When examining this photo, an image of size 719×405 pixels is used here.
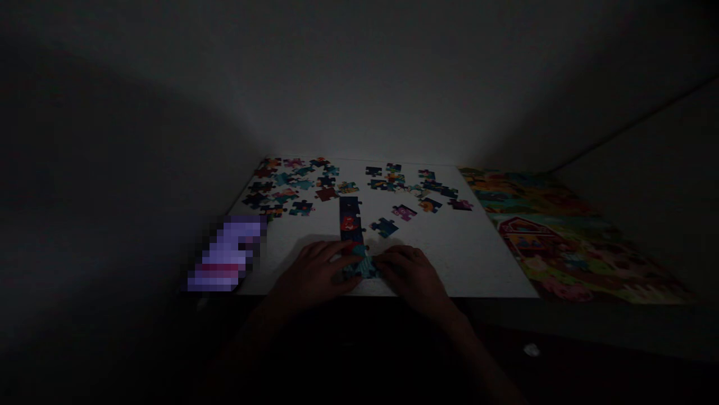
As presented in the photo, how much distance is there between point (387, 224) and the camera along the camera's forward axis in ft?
1.234

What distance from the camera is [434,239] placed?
1.181 ft

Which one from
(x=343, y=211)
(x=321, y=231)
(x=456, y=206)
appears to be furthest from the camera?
(x=456, y=206)

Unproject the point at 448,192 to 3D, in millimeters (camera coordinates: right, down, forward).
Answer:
(245, -37, 467)

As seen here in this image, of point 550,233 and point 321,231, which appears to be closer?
point 321,231

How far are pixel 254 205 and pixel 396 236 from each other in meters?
0.319

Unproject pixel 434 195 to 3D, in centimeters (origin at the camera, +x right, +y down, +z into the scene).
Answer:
(20.3, -2.8, 45.6)

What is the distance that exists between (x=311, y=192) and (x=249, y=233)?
0.174m

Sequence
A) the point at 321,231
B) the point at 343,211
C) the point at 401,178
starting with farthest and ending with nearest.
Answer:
the point at 401,178
the point at 343,211
the point at 321,231

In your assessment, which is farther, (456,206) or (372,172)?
(372,172)

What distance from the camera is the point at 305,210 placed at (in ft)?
1.266

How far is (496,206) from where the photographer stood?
45.2 centimetres

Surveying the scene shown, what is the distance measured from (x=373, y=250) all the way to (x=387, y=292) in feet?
0.289

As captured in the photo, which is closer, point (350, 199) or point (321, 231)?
point (321, 231)

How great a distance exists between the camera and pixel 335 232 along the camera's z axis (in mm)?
350

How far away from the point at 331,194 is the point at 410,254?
248mm

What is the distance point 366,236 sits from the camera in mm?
352

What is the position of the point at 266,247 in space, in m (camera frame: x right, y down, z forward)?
(-0.168, 0.110, 0.328)

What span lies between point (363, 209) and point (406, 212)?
100mm

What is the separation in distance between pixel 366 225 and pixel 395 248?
90 millimetres

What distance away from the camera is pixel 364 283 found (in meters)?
0.291

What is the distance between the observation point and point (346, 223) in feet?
1.211

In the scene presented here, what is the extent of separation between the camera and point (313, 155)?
1.712ft
